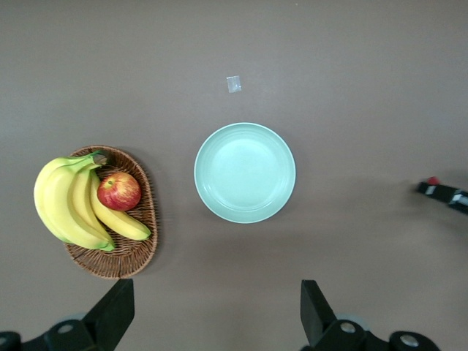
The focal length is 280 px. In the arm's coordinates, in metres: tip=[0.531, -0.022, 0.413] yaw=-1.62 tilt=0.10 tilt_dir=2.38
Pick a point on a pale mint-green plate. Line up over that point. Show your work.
Pale mint-green plate: pixel (244, 172)
Spot straight below the gripper: (244, 176)
Gap right in the image ≈ 0.001 m
Gap up in the image ≈ 0.008 m
Image right, in the arm's axes = (cos(yaw), sin(yaw)) = (cos(-1.62), sin(-1.62)) = (-0.049, -0.999)
Image up, in the arm's axes = (-sin(yaw), cos(yaw)) = (0.999, -0.049)
Move = gap right × image right + gap up × image up = 0.001 × (-0.049, -0.999) + 0.008 × (0.999, -0.049) = (0.008, -0.001) m
Target = tip + move = (0.531, -0.022) + (0.008, -0.001) = (0.539, -0.023) m
Length of the move = √(0.008² + (-0.001)²) = 0.008 m
Lined up to begin with (within 0.02 m)? 0.008 < 0.02, so yes
